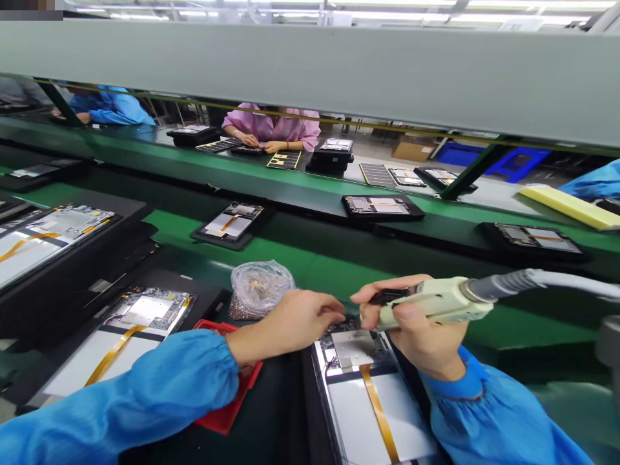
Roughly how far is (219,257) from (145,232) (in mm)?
169

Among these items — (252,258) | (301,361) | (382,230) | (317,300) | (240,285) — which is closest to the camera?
(317,300)

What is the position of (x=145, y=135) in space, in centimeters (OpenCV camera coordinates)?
(-113.3, -88.1, 129.6)

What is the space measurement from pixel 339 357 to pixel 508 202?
1087mm

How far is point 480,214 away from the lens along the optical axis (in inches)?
30.82

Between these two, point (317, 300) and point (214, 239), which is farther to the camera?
point (214, 239)

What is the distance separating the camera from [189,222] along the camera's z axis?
2.017 feet

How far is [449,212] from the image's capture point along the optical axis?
30.46 inches

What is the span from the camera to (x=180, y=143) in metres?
1.035

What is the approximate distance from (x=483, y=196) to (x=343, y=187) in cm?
62.1

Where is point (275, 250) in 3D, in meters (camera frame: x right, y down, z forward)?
(-0.091, 0.062, 0.536)

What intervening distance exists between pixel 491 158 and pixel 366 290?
83.2cm

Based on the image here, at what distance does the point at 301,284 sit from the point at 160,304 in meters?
0.268

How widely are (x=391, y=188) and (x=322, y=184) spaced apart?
28.5 centimetres

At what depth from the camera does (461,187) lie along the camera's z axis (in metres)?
0.784

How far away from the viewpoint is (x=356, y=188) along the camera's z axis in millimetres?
833

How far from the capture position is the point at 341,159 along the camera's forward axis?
2.854ft

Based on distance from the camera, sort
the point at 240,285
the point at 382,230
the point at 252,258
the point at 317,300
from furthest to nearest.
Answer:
the point at 382,230 → the point at 252,258 → the point at 240,285 → the point at 317,300

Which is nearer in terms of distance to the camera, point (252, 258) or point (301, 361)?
point (301, 361)

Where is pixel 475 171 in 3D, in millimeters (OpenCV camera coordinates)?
(558, -275, 745)

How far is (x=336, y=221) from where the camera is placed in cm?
67.2

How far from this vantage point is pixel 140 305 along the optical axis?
31.8 centimetres
